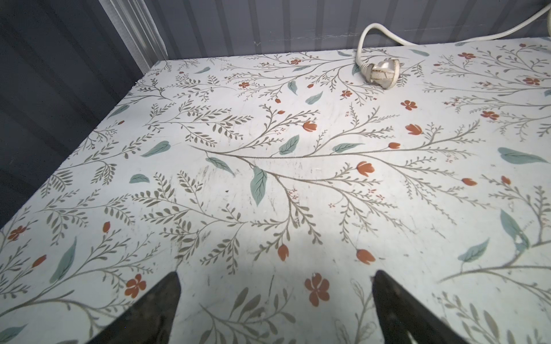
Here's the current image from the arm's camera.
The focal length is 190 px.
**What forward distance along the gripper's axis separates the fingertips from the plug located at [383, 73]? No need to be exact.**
18 centimeters

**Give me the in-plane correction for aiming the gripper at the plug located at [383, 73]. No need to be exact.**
Right: 13 centimeters and up: 8 centimeters

